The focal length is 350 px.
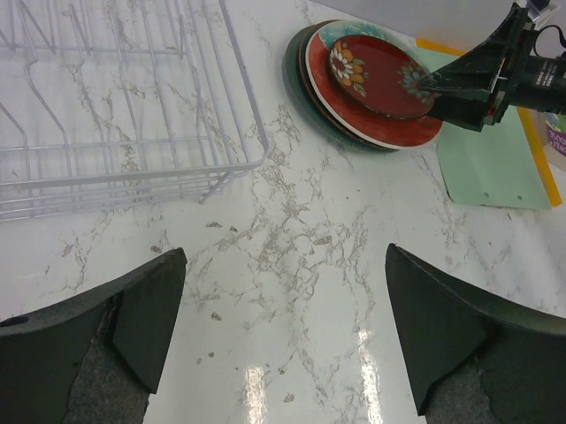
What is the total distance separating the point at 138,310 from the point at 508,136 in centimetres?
69.4

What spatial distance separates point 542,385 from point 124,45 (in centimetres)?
46.3

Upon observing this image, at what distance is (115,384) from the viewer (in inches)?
3.51

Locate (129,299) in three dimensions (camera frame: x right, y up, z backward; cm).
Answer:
(-4.5, -2.5, -9.7)

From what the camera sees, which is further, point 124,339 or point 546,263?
point 546,263

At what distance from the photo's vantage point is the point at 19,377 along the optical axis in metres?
0.058

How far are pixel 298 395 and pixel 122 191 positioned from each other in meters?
0.258

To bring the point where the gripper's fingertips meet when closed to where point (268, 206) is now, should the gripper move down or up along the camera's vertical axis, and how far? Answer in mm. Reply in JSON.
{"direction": "up", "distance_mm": 26}

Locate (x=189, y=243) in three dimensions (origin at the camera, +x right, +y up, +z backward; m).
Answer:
(-0.097, -0.030, -0.343)

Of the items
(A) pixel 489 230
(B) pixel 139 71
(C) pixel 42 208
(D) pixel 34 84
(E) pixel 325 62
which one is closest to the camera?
(C) pixel 42 208

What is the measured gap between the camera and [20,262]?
0.283 m

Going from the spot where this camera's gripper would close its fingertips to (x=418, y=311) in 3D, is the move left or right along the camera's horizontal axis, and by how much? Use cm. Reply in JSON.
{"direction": "right", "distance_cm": 4.3}

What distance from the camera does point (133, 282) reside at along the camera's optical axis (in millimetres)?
103

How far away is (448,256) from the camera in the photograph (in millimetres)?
474

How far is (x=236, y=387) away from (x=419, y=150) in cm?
41.5

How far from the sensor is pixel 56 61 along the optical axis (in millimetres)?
354

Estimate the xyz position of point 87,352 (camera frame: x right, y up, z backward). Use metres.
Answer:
(-0.045, -0.032, -0.077)

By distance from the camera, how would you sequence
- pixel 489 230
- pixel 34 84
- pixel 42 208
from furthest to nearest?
pixel 489 230
pixel 34 84
pixel 42 208

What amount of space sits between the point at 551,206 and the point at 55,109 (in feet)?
2.383

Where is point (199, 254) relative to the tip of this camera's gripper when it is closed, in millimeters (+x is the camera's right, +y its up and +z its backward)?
(-86, -23, -193)

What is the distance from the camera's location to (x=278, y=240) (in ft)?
1.251

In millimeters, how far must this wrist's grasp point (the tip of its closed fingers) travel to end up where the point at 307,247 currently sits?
245

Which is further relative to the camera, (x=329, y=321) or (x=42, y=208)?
(x=329, y=321)

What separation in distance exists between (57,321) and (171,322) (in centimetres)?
6.1

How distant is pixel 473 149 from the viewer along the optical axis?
0.571 metres

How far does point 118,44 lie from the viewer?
1.257 feet

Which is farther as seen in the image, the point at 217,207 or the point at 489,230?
the point at 489,230
